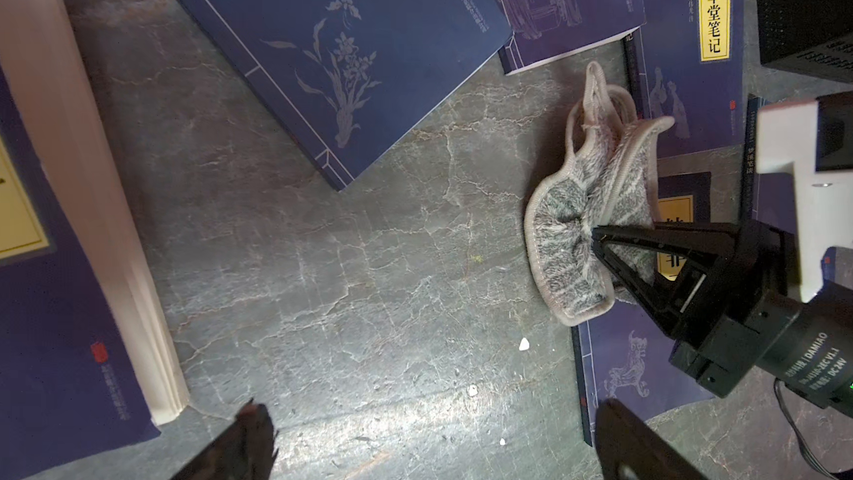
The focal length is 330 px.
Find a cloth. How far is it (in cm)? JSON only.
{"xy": [571, 242], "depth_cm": 24.1}
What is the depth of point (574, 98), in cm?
26.7
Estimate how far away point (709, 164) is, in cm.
33.6
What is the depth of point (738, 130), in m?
0.326
